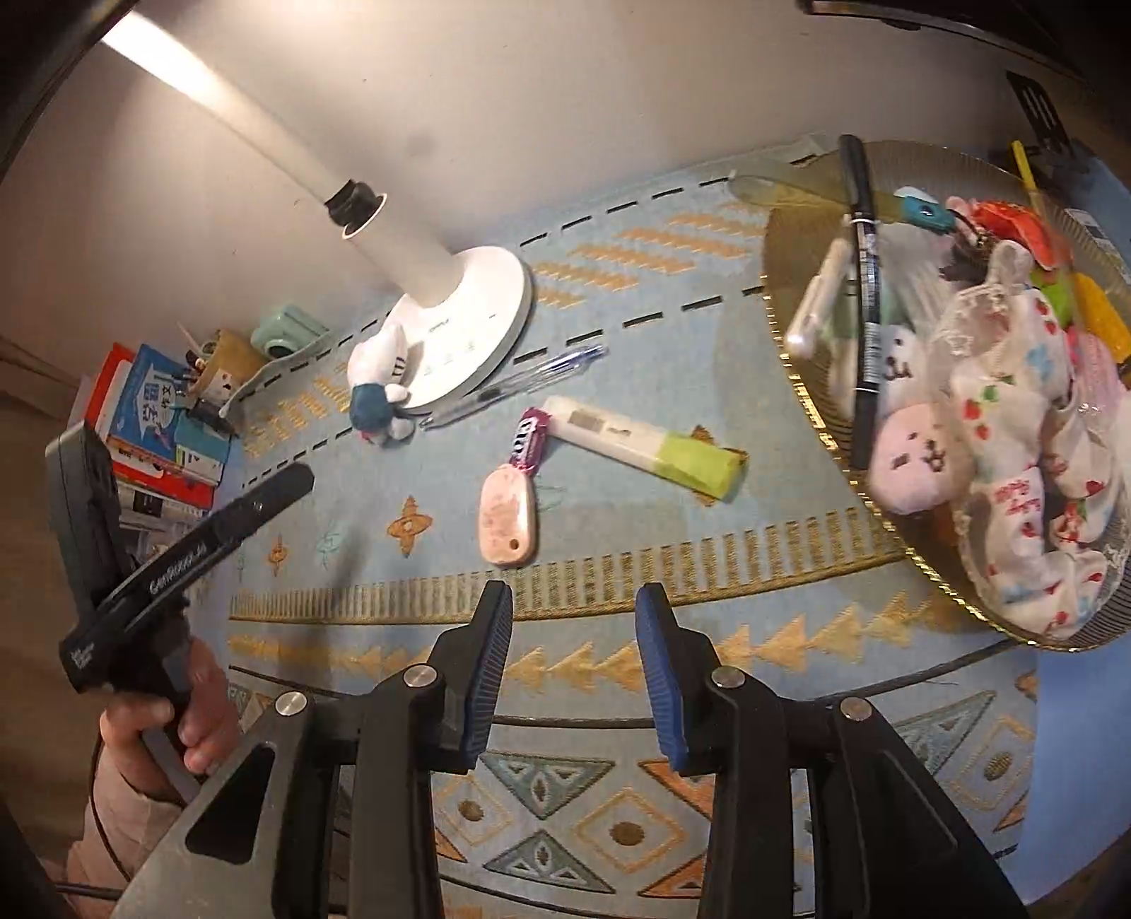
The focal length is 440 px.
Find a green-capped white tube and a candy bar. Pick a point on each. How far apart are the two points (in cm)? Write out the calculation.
Green-capped white tube: pixel (643, 445), depth: about 22.1 cm
Candy bar: pixel (529, 439), depth: about 24.7 cm
Difference in the image plane: about 6.2 cm
Depth difference = 24.7 - 22.1 = 2.6 cm
Distance = sqrt(difference in the image plane^2 + depth difference^2) = sqrt(6.2^2 + 2.6^2) = 6.7 cm
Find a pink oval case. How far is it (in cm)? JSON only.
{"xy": [506, 515], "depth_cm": 24.5}
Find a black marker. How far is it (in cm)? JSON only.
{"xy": [864, 282], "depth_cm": 12.3}
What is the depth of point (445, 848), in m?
0.20
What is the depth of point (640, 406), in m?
0.24
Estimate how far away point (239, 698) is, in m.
0.34
